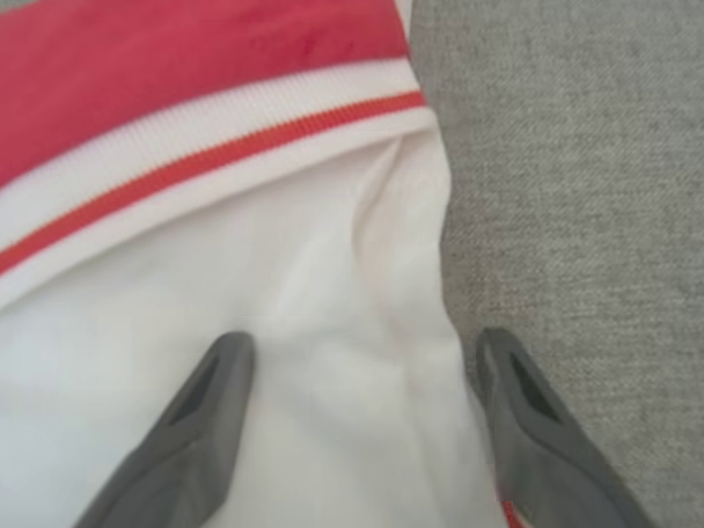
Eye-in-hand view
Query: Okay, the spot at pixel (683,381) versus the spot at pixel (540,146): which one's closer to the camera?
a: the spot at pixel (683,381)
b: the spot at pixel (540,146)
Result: a
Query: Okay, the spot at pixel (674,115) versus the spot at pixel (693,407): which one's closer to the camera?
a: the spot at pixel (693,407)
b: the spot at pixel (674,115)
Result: a
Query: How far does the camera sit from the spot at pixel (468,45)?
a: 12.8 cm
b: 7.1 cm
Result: a
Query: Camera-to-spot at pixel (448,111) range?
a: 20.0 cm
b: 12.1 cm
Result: b
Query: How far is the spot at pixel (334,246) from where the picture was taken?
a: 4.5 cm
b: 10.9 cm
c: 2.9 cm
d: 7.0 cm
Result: b
